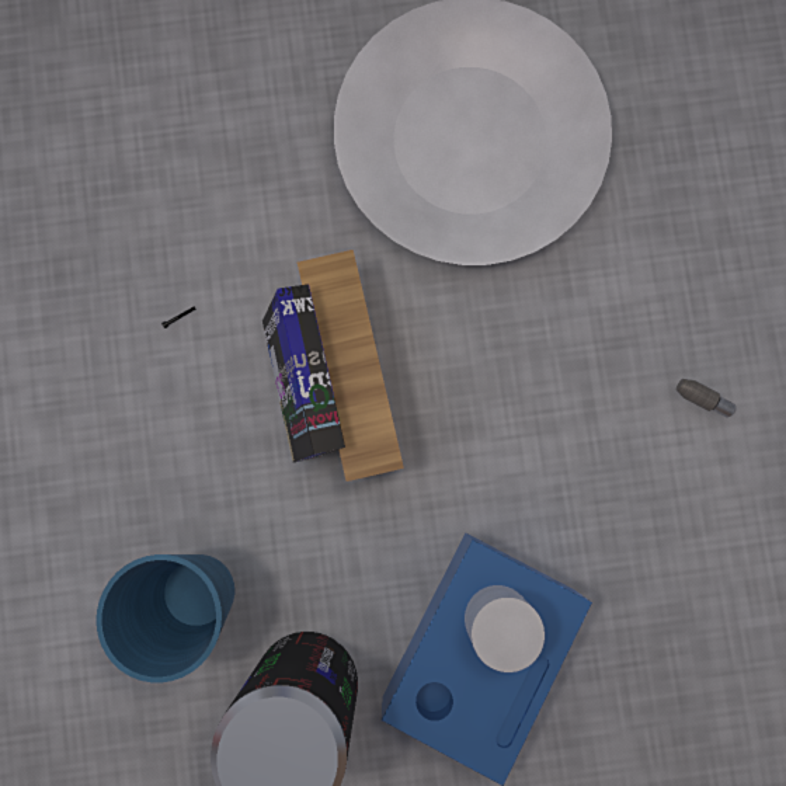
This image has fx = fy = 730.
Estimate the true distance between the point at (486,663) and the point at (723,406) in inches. Approximately 9 inches.
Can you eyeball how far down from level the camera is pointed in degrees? Approximately 85 deg.
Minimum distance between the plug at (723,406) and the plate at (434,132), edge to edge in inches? Approximately 5 inches.
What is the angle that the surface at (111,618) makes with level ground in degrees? Approximately 82 deg.
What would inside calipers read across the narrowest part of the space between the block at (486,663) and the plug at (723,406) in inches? Approximately 6 inches.
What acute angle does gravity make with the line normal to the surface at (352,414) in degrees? Approximately 0 deg.
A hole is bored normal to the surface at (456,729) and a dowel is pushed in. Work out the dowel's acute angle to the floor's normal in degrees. Approximately 0 deg.
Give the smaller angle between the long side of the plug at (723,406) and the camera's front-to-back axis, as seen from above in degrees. Approximately 62 deg.
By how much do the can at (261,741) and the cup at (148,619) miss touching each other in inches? Approximately 1 inch.
